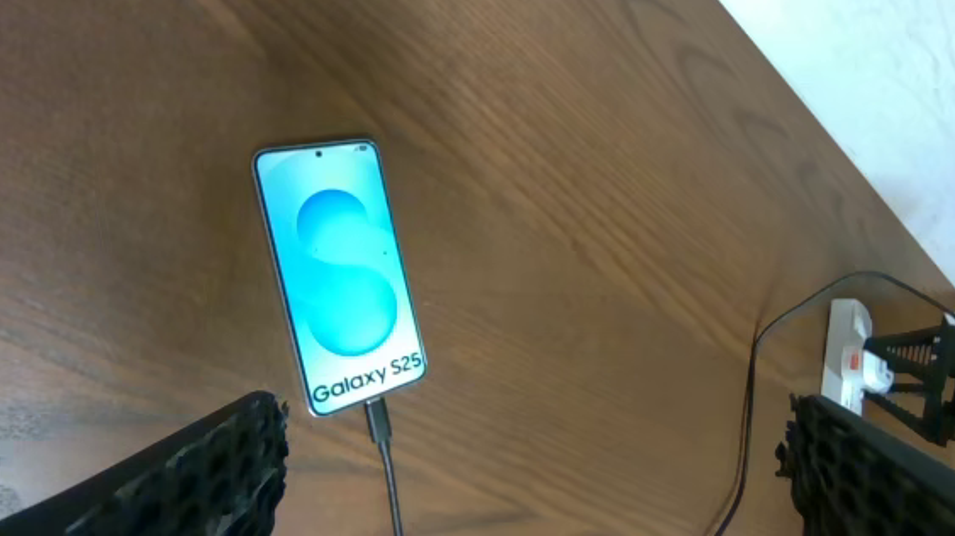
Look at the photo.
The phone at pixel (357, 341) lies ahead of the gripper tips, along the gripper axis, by 0.179 m.
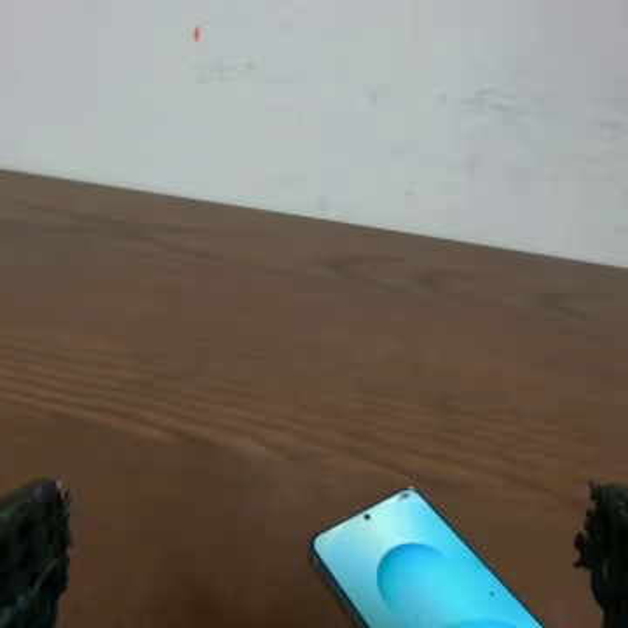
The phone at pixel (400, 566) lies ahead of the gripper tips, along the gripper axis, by 0.114 m.
